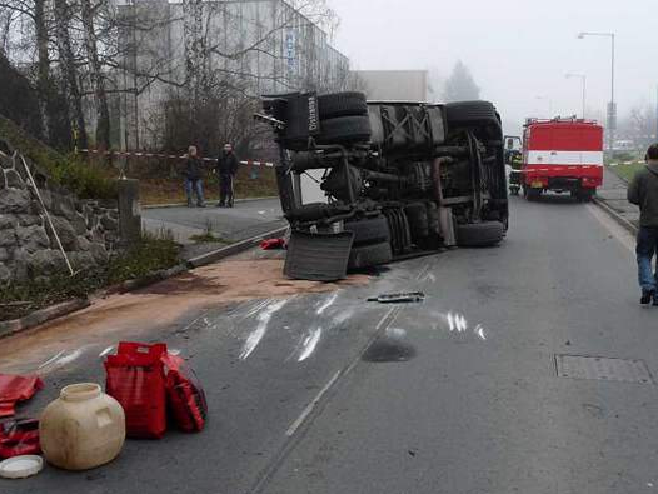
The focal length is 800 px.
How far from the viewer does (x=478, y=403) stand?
585 centimetres

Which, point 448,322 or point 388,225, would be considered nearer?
point 448,322

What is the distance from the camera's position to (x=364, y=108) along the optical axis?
39.5ft

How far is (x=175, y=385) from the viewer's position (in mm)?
5247

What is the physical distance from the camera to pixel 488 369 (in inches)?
266

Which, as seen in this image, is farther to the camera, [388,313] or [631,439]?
[388,313]

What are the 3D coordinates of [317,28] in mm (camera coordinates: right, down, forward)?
(-444, -8207, 29671)

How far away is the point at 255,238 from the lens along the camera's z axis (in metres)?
16.3

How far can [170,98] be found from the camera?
88.9 feet

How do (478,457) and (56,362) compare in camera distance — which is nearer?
(478,457)

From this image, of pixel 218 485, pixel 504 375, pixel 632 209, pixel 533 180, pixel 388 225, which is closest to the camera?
pixel 218 485

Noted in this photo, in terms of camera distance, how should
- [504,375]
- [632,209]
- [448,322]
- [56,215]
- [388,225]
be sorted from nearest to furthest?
[504,375] < [448,322] < [56,215] < [388,225] < [632,209]

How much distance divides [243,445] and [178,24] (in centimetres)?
2803

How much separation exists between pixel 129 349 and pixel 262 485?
51.9 inches

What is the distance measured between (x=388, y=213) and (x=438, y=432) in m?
8.38

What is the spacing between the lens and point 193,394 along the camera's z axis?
5.30 m

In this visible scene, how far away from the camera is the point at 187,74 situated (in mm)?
26854

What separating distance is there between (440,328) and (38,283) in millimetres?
4989

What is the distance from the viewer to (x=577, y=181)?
90.0 ft

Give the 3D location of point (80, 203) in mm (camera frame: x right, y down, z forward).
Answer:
(-3467, -616, 11241)

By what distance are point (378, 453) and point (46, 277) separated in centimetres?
661

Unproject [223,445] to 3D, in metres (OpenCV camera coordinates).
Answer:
(-0.66, 1.25, 5.09)

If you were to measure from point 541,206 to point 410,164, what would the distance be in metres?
13.1
